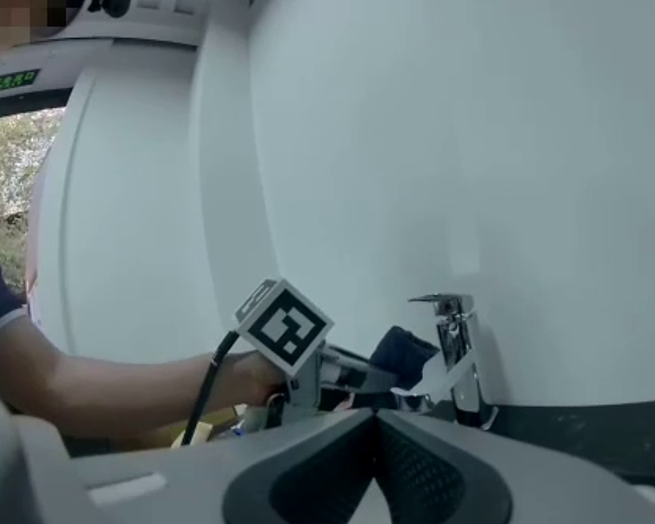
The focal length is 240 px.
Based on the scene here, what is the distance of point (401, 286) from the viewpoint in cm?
38.6

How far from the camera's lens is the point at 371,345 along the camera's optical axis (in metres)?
0.44

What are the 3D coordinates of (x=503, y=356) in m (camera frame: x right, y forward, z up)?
(0.235, 0.247, -0.124)

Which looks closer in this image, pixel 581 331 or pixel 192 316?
pixel 581 331

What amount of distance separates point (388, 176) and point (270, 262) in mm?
449

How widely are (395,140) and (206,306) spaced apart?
2.245 ft

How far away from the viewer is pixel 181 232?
927mm

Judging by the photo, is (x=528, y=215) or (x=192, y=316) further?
(x=192, y=316)

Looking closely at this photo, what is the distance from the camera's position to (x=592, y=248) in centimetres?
16.5

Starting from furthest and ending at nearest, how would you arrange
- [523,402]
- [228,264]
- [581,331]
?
[228,264] > [523,402] > [581,331]

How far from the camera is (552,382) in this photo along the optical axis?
0.19 m

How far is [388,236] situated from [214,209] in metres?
0.53

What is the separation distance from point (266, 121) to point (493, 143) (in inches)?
29.42

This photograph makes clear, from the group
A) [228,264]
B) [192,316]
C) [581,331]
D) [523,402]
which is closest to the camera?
[581,331]

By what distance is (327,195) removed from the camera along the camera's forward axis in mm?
532

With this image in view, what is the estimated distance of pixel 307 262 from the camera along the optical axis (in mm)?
605

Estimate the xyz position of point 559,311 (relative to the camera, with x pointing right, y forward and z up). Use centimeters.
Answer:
(27.1, 19.3, -5.0)

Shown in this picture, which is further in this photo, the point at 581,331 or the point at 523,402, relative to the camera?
the point at 523,402

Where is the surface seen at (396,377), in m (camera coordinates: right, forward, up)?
(0.079, 0.251, -0.137)

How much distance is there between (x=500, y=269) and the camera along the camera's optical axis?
0.26 m

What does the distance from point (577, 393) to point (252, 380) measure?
0.38 m

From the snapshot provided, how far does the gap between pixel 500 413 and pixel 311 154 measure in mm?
644

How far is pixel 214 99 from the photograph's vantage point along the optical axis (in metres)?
0.81
